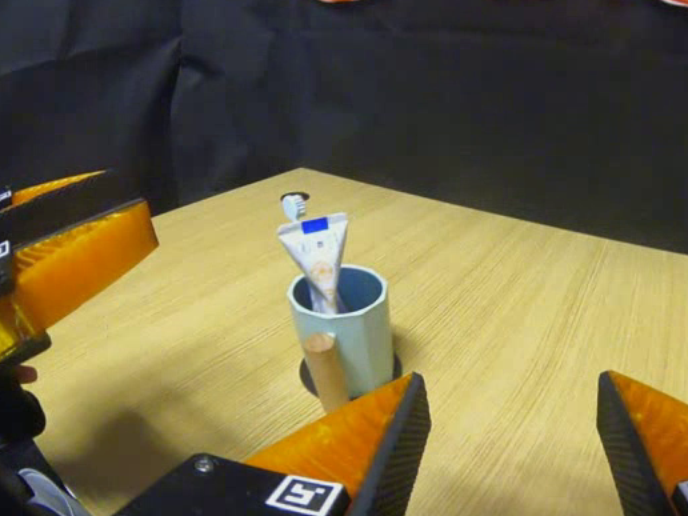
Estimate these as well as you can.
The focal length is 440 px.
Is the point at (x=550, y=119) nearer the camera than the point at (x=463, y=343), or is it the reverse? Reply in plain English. In this photo, of the point at (x=550, y=119) and the point at (x=463, y=343), the one closer to the camera is the point at (x=463, y=343).
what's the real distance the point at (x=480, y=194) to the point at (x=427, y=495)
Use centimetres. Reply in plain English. Measured point to point, the point at (x=480, y=194) and the point at (x=427, y=495) are 52 cm apart.
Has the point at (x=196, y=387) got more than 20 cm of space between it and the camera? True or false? true
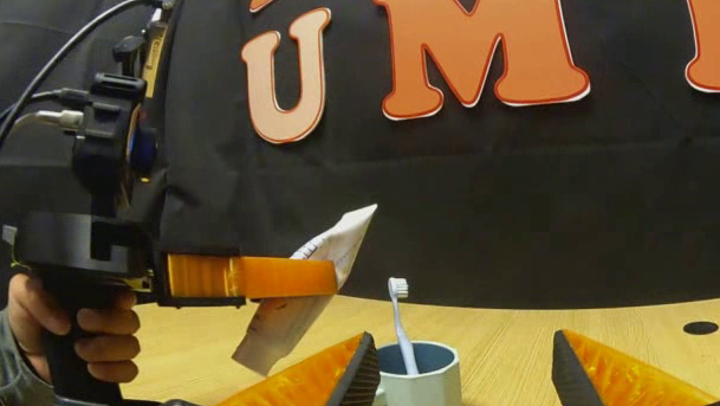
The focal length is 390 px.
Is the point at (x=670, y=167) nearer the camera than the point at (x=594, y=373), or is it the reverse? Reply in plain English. In this photo, of the point at (x=670, y=167) and the point at (x=594, y=373), the one closer to the camera is the point at (x=594, y=373).
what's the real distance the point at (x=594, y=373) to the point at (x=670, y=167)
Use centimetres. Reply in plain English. Measured point to point, the point at (x=594, y=373) and the point at (x=670, y=167) are 50 cm apart.
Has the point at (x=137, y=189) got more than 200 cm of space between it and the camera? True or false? false
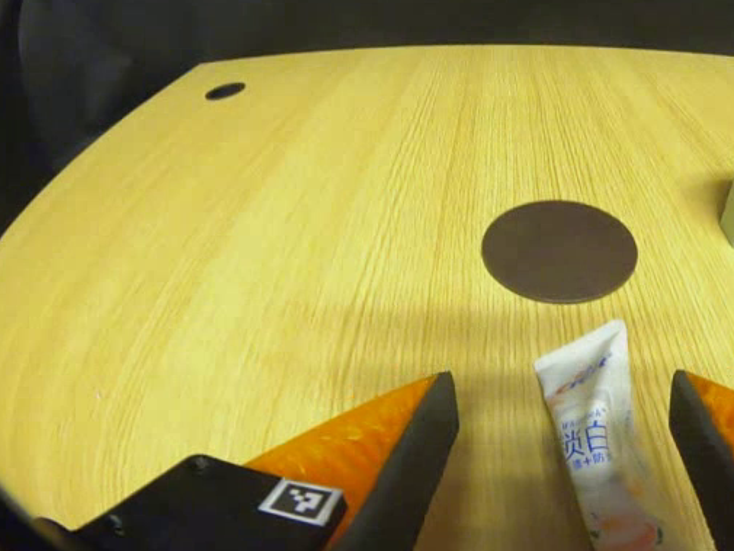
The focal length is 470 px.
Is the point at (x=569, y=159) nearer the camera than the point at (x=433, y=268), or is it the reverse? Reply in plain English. In this photo, of the point at (x=569, y=159) and the point at (x=433, y=268), the one closer to the camera is the point at (x=433, y=268).
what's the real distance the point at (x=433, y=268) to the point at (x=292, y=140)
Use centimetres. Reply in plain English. Measured point to point, the point at (x=433, y=268) and the point at (x=292, y=140) are 23 cm apart.
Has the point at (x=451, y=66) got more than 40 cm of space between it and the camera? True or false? true
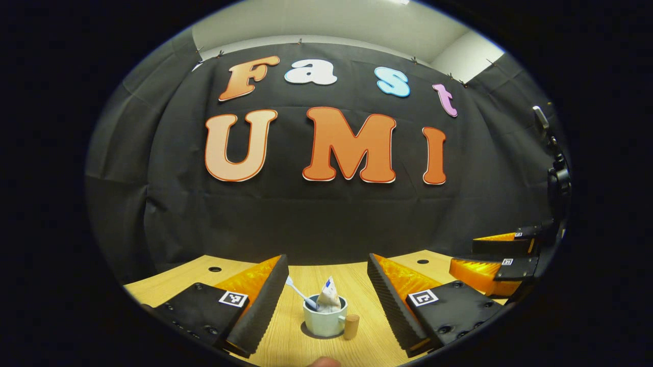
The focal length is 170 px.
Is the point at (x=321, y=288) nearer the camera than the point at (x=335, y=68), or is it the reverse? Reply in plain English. In this photo, of the point at (x=321, y=288) and the point at (x=335, y=68), the one closer to the camera is the point at (x=321, y=288).
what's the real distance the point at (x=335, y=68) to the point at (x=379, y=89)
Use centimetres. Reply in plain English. Measured point to point, the point at (x=335, y=68) and the point at (x=379, y=89) are 25 cm apart.
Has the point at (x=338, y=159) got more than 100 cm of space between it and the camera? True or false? false
